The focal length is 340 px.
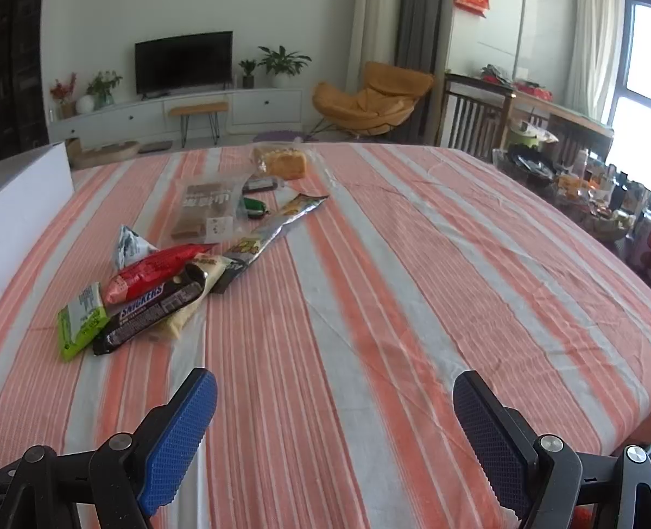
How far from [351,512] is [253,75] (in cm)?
306.0

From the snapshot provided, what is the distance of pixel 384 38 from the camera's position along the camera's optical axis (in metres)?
2.322

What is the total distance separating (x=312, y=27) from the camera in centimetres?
242.3

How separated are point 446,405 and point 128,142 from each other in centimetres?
307.5

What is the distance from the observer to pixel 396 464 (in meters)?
0.169

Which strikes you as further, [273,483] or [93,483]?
[273,483]

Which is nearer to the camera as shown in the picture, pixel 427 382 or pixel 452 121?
pixel 427 382

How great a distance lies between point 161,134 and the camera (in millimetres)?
2477

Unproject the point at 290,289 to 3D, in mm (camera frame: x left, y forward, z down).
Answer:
(31, 296, 22)

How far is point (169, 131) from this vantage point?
2.484 metres

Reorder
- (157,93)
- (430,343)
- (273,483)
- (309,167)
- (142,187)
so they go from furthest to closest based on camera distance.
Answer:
1. (157,93)
2. (309,167)
3. (142,187)
4. (430,343)
5. (273,483)

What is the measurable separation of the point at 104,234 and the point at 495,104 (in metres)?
2.323

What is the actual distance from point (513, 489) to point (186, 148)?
276.3 centimetres

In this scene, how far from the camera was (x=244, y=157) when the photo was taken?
1.970 feet

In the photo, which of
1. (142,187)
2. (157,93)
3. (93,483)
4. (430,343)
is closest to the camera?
(93,483)

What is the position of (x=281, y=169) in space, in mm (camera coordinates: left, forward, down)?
(66, 486, -143)

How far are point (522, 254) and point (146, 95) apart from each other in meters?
3.100

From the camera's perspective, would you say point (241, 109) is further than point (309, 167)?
Yes

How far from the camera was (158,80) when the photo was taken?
92.24 inches

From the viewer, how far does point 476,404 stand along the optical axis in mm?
89

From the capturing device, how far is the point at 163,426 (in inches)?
2.96

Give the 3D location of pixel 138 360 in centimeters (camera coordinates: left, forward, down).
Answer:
(14.0, 21.5, 7.0)

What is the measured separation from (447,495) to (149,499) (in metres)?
0.167
